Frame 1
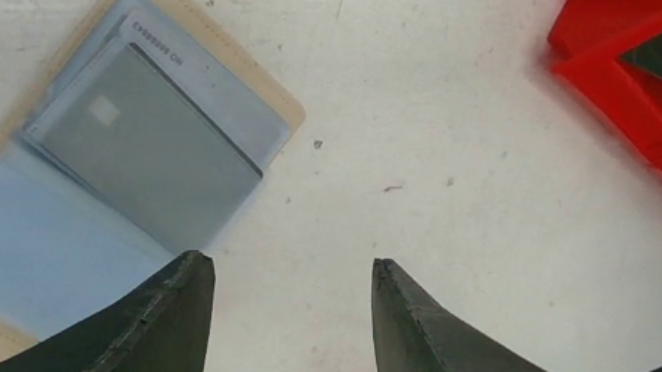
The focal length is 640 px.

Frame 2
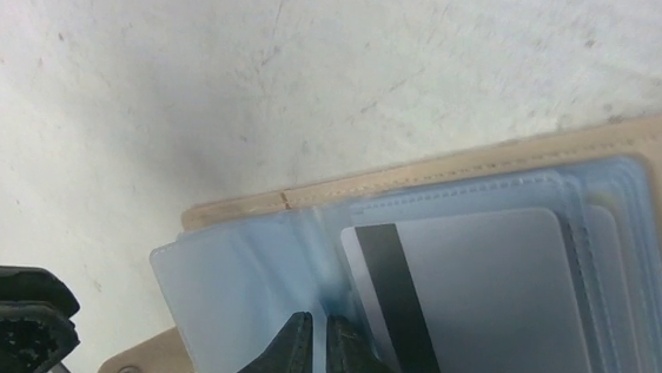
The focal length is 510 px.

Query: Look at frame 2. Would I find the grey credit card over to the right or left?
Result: Right
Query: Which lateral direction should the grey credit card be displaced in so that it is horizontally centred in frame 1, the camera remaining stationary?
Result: Right
